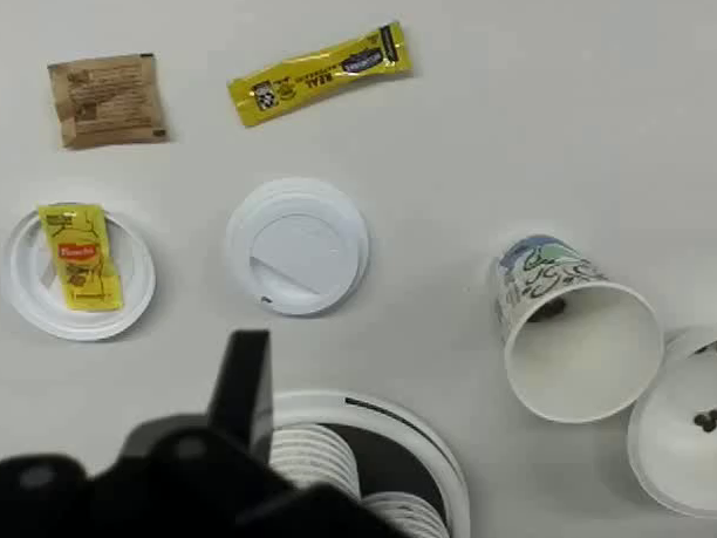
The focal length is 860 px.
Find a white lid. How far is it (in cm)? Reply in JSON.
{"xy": [299, 247], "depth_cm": 53.7}
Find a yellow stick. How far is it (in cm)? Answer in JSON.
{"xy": [321, 75], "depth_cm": 51.5}
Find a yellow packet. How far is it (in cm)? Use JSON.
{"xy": [83, 259], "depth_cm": 53.8}
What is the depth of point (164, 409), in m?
0.598
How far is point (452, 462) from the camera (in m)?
0.610
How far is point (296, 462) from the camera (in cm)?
55.2
